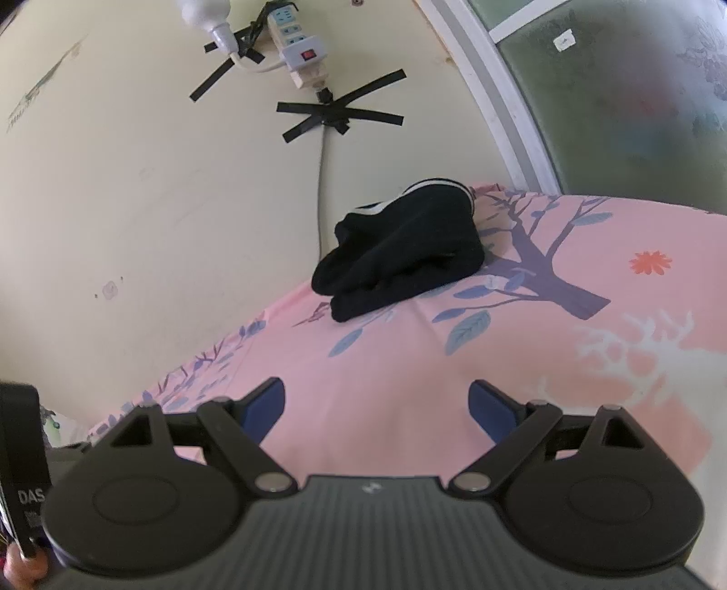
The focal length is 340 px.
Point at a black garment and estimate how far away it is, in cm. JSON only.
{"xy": [405, 254], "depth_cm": 34.5}
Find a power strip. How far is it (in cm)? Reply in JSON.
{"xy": [300, 46], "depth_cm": 39.9}
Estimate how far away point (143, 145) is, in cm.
44.4
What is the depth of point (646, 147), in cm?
28.9
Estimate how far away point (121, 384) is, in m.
0.551
